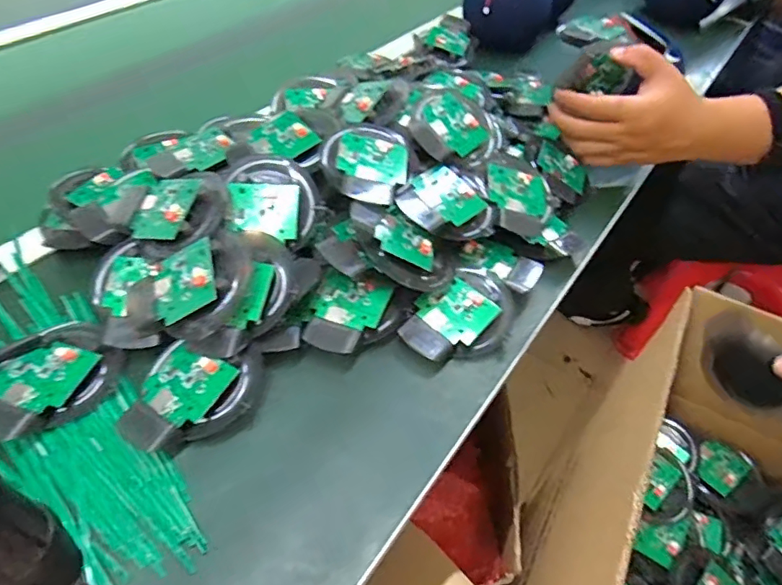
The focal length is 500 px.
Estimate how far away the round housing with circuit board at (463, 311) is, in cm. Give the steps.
Edge pixels: (397, 330), (508, 330)
True size ~ 9.4 cm
Size in pixels = 508 - 397 = 111 px
Depth = focal length * true size / size in pixels = 500 * 9.4 / 111 = 42.3 cm
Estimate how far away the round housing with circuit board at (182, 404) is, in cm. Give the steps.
Edge pixels: (120, 432), (261, 356)
True size ~ 11.4 cm
Size in pixels = sqrt((261 - 120)**2 + (432 - 356)**2) = 160 px
Depth = focal length * true size / size in pixels = 500 * 11.4 / 160 = 35.6 cm
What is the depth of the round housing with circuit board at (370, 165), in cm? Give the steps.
Edge pixels: (320, 165), (409, 165)
True size ~ 7.9 cm
Size in pixels = 409 - 320 = 89 px
Depth = focal length * true size / size in pixels = 500 * 7.9 / 89 = 44.4 cm
